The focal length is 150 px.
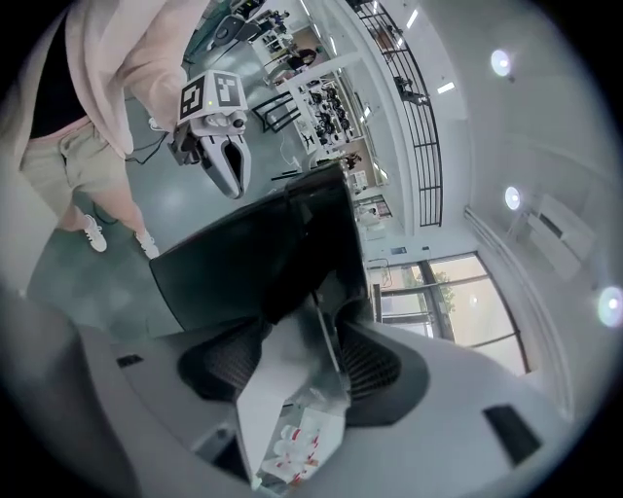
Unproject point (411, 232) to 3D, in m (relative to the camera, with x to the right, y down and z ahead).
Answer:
(3.843, -0.487, 4.494)

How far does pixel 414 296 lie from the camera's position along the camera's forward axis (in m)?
3.291

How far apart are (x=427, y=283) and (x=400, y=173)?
10.580ft

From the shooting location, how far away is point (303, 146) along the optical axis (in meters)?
3.872

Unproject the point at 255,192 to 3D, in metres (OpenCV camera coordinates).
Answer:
(-0.631, -0.738, 1.870)

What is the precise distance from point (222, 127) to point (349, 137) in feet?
14.999

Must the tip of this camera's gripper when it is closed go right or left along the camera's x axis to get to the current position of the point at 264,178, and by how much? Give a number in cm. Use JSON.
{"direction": "left", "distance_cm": 56.8}

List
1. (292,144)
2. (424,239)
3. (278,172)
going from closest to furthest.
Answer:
(278,172)
(292,144)
(424,239)

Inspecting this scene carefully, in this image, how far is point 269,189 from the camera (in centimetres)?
215.4

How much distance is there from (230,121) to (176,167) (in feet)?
4.490

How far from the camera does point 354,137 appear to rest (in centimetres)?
345.4

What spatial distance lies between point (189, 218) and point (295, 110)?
7.437ft

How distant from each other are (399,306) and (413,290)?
0.634 meters

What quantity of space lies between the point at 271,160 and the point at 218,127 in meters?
2.514

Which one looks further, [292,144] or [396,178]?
[396,178]

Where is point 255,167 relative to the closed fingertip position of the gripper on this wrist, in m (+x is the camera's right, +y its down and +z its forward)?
(-0.667, -1.192, 1.814)

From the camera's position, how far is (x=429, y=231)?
13.703 ft

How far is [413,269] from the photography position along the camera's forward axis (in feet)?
12.672

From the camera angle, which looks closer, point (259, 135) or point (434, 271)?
point (259, 135)

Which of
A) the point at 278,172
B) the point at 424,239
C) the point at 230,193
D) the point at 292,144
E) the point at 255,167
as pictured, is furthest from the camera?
the point at 424,239

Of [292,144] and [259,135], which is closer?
[259,135]

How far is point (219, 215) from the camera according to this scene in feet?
4.461

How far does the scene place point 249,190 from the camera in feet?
5.805

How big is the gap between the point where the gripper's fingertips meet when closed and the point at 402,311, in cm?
430.0

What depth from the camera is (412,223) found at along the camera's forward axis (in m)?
4.307

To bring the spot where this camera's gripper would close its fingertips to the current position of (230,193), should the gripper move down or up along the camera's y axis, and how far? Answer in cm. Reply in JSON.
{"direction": "up", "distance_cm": 14.1}

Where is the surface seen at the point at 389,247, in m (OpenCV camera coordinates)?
(2.968, 0.029, 4.565)
